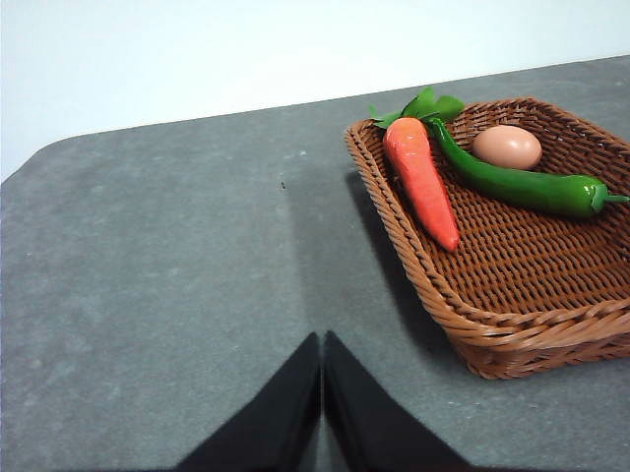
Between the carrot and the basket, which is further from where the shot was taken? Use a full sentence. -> Checking the basket against the carrot, the farther from the camera turns out to be the carrot.
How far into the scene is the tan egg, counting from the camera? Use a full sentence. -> The tan egg has a depth from the camera of 39.4cm.
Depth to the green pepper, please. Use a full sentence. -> The green pepper has a depth from the camera of 32.3cm.
